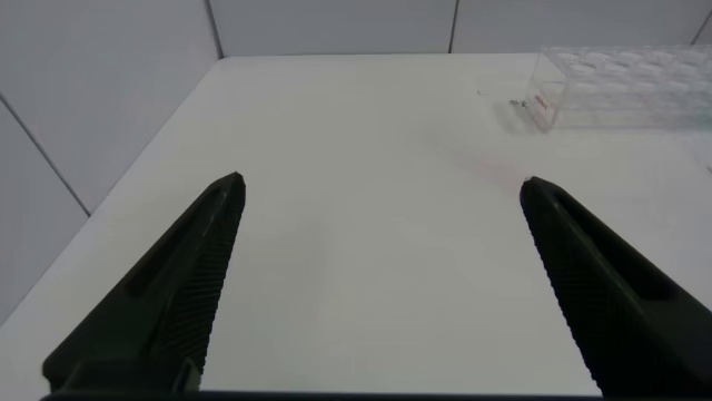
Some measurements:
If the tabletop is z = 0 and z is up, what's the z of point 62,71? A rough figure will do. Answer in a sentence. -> Its height is 118 millimetres.
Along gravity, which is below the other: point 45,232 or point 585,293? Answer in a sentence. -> It's point 45,232.
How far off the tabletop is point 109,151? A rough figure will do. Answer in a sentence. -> It's 33 millimetres up.
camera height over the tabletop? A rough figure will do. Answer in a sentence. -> The camera is at 236 millimetres.
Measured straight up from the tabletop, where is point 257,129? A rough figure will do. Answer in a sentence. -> Its height is 0 millimetres.
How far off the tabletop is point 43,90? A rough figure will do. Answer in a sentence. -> Its height is 114 millimetres.
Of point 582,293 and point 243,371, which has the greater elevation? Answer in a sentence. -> Point 582,293 is higher.
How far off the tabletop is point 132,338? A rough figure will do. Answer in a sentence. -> It's 176 millimetres up.
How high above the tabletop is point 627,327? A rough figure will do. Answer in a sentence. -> Its height is 168 millimetres.
